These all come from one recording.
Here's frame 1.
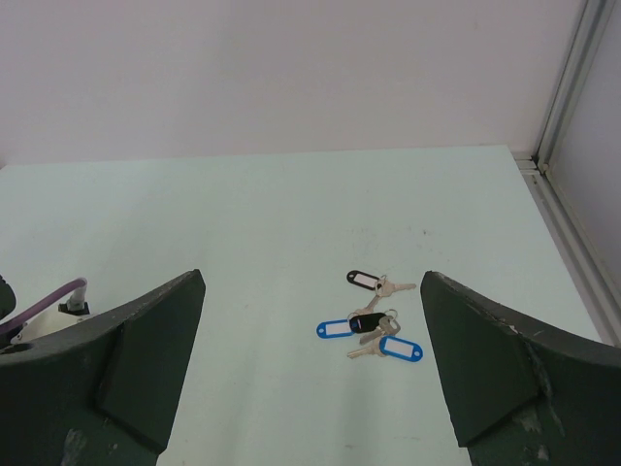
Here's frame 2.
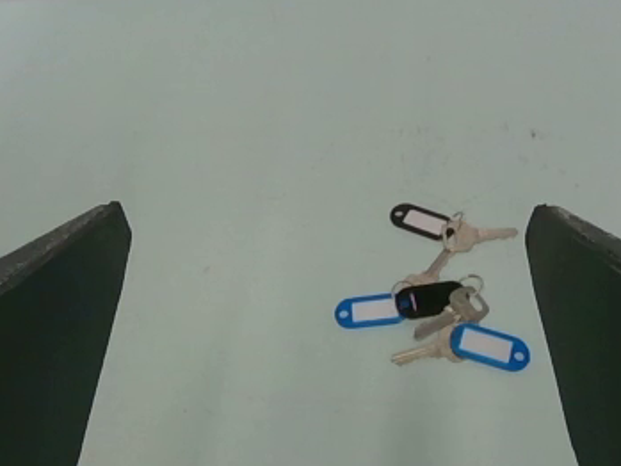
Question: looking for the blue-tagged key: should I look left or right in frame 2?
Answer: right

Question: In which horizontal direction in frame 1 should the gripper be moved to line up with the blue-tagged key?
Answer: right

